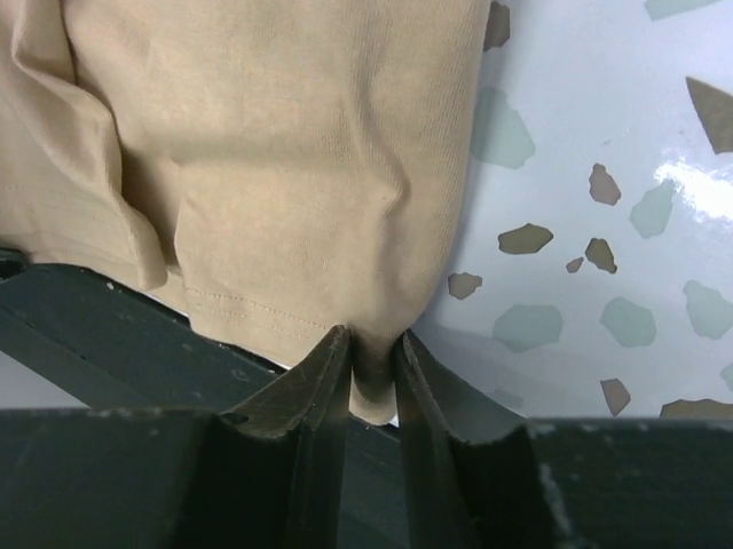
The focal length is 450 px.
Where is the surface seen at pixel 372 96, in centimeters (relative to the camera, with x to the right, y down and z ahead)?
(-0.1, -4.5, 10.9)

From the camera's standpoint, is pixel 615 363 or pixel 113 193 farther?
pixel 113 193

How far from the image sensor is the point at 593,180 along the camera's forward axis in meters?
0.105

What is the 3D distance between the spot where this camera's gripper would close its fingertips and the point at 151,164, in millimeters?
95

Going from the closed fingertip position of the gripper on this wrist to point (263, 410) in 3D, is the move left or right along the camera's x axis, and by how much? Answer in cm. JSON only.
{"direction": "left", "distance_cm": 1.8}

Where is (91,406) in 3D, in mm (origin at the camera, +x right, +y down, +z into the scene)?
(-174, 77, 273)

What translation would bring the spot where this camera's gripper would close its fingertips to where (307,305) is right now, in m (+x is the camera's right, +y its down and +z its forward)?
(-0.021, -0.010, 0.001)

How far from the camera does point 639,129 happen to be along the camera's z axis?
9.6cm

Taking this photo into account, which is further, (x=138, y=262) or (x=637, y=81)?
(x=138, y=262)

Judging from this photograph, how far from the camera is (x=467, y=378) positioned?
14.9 cm

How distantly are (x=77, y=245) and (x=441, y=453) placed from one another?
0.617 feet

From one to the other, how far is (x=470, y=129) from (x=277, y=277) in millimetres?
78

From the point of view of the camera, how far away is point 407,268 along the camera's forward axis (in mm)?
129

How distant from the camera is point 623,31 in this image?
0.089 meters

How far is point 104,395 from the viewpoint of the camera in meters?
0.257

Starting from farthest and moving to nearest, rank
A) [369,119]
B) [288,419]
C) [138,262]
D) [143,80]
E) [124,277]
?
1. [124,277]
2. [138,262]
3. [143,80]
4. [369,119]
5. [288,419]

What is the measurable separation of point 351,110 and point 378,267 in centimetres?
4.2

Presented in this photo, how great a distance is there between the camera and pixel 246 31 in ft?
0.376

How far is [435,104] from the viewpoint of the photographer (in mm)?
105

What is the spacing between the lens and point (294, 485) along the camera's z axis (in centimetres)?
6.4

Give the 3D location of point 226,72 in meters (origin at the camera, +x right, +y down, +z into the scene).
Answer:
(-0.041, -0.057, 0.122)

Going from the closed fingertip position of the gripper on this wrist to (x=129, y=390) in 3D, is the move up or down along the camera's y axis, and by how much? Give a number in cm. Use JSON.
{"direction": "down", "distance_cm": 4.1}

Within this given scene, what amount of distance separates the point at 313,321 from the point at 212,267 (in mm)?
42

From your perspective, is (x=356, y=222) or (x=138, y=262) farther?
(x=138, y=262)

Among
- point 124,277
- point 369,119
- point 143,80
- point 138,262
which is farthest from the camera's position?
point 124,277
